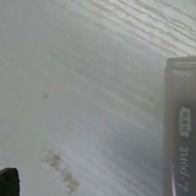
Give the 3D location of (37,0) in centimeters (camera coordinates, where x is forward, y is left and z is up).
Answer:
(20.3, 3.1, 5.0)

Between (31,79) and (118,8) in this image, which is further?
(31,79)

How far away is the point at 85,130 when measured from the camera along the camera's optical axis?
0.201 m

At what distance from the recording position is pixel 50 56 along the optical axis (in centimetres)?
20.5

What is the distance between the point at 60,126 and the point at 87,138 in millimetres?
17

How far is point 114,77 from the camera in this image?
189 millimetres

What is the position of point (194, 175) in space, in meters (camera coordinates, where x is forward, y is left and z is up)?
(0.170, -0.044, -0.035)

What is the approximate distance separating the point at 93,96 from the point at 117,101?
0.52 inches

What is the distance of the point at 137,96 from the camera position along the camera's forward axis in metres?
0.185

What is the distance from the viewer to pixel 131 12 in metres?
0.181

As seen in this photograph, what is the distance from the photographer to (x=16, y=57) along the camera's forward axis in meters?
0.214

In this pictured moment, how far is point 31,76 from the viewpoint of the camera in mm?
212

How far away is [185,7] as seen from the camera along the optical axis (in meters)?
0.169

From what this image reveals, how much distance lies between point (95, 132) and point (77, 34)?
0.165ft

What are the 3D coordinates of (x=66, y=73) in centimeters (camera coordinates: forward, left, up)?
(20.1, 1.6, 1.2)

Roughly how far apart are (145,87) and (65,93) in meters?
0.045

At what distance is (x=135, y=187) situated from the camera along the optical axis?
19.3 centimetres

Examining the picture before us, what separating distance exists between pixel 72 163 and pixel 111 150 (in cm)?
2.6

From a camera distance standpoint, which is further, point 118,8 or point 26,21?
point 26,21

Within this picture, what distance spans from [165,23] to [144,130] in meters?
0.052
